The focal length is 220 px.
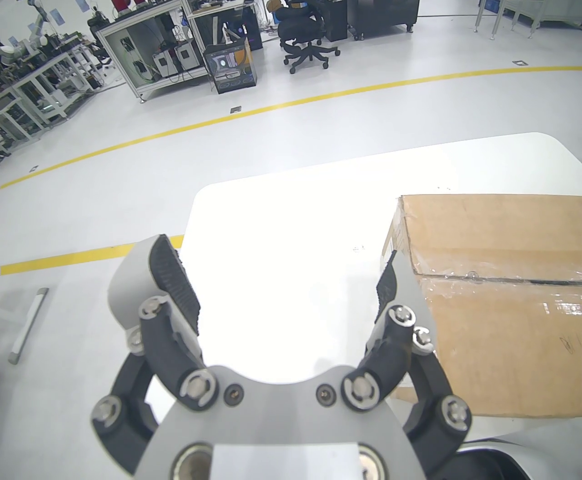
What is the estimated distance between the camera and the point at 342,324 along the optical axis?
37.1 centimetres

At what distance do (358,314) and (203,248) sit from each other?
36.8 cm

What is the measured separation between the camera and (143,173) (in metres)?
1.885

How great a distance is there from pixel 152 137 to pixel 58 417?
238.2cm

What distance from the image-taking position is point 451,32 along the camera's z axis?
2501mm

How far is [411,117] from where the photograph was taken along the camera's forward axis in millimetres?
1649

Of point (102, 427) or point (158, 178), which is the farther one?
point (158, 178)

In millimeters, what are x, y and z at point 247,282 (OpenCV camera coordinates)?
(-73, 84, 447)

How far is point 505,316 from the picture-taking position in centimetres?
19.2

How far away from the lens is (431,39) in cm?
242.8

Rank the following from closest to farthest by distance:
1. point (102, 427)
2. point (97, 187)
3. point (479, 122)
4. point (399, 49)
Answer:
1. point (102, 427)
2. point (479, 122)
3. point (97, 187)
4. point (399, 49)

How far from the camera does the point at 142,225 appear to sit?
1.518 meters

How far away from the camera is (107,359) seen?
1031 mm

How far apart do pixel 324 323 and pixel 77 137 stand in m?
3.924

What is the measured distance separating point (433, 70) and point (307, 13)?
1.457 meters

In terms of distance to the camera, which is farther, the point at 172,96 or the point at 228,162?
the point at 172,96

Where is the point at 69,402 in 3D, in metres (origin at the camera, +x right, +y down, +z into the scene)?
(-1.029, 0.771, 0.937)

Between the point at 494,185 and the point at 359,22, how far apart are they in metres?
3.436

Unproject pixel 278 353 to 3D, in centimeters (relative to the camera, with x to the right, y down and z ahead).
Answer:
(-0.9, 18.9, 36.4)

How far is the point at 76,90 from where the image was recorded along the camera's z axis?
11.590 feet

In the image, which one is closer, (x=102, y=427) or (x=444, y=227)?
(x=102, y=427)

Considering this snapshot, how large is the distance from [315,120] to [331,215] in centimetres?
168.3

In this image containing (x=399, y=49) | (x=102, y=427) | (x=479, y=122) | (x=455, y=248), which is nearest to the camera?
(x=102, y=427)
